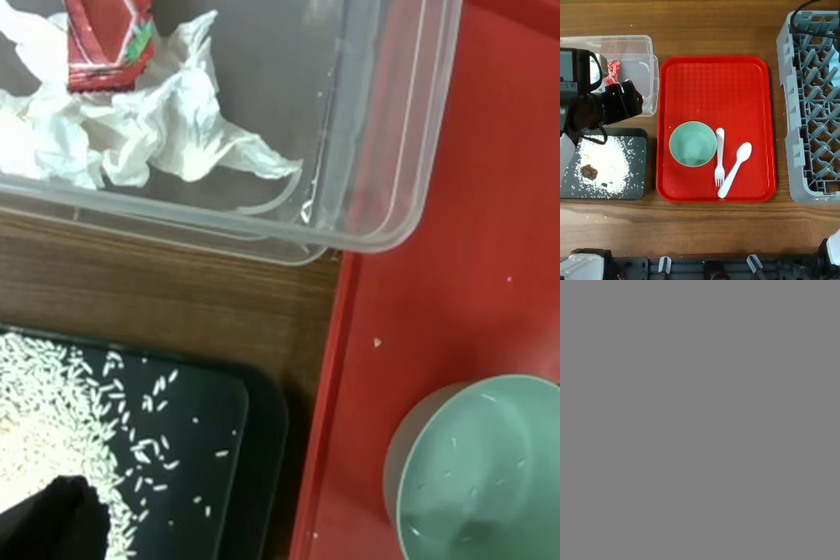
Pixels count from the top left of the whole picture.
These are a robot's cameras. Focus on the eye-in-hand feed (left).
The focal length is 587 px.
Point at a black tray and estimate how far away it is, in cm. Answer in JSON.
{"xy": [199, 445], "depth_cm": 27.6}
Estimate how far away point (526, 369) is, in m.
0.342
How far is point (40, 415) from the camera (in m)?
0.251
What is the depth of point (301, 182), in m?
0.288
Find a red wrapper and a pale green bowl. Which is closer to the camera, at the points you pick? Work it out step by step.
Red wrapper: at (103, 20), depth ≈ 21.2 cm
Pale green bowl: at (501, 499), depth ≈ 33.3 cm
Comparison: 21.2 < 33.3
Closer to the camera: red wrapper
